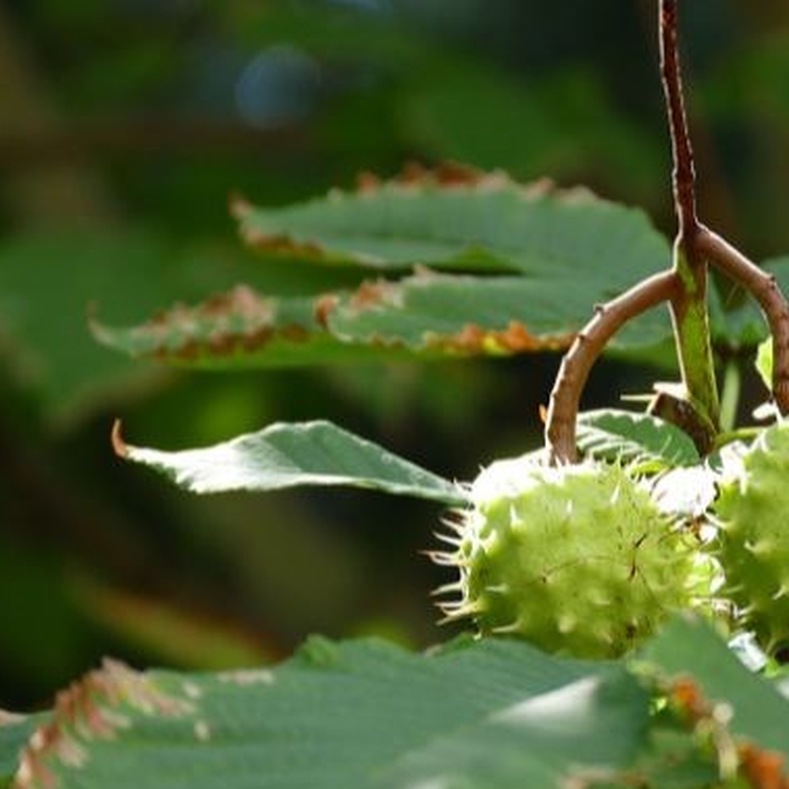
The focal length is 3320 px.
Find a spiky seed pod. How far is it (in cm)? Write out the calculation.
Position in the image: (569, 558)
Edge pixels: (450, 538), (706, 586)
Apparent size = sqrt((706 - 450)^2 + (586 - 538)^2) = 260 px
Actual size: about 5.3 cm
Distance = focal length * actual size / apparent size = 3320 * 5.3 / 260 = 67.7 cm
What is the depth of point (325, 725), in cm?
54.5
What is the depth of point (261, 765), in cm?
53.1
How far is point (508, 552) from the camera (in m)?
0.676
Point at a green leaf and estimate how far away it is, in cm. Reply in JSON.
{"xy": [313, 765], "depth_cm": 53.2}
